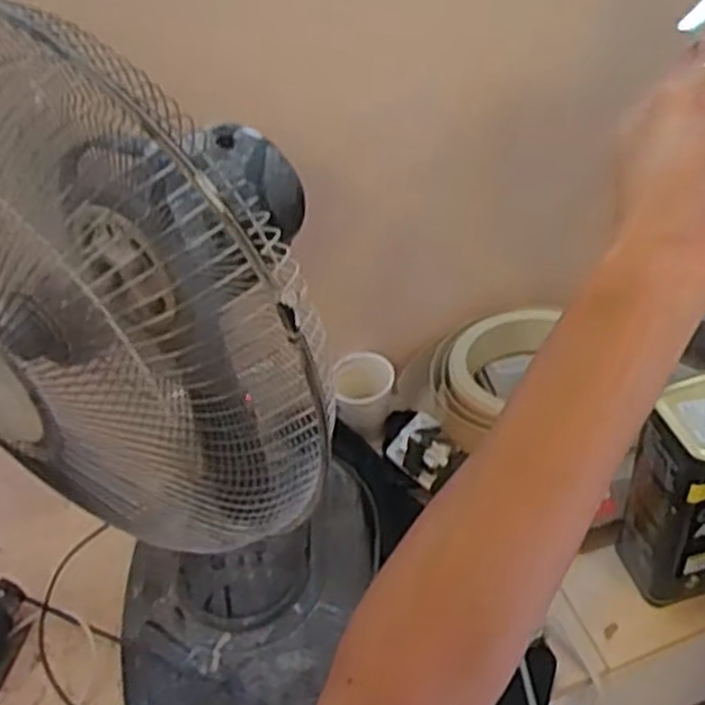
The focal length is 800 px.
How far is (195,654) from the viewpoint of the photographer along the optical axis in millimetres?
777

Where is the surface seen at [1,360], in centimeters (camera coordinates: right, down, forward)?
(-19.5, 0.5, 46.9)

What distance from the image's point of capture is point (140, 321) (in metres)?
0.578

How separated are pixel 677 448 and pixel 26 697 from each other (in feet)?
2.168

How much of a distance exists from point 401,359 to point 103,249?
460 millimetres

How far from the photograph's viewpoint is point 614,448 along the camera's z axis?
0.343 metres

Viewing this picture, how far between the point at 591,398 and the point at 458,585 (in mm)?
100

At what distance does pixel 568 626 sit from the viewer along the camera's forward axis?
76.0 cm

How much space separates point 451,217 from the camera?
90.5 centimetres

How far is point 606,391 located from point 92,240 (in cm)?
38.4

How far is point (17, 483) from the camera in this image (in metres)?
0.907

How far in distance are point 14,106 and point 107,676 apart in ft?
1.784

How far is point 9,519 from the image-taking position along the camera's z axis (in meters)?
0.920

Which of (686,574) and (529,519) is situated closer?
(529,519)

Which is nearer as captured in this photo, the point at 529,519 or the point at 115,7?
the point at 529,519

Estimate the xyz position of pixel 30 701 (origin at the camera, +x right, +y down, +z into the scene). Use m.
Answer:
(-0.308, 0.339, 0.805)

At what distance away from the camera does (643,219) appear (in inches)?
12.53

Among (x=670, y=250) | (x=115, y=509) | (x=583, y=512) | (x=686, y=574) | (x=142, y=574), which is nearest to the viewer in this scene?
(x=670, y=250)

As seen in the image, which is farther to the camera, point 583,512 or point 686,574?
point 686,574

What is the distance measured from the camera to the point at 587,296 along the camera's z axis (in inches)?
13.07

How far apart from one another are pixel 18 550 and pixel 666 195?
83.5 centimetres

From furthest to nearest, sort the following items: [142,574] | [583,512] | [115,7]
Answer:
[142,574]
[115,7]
[583,512]

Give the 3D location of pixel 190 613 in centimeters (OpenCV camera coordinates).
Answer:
(-15.4, 25.6, 79.7)
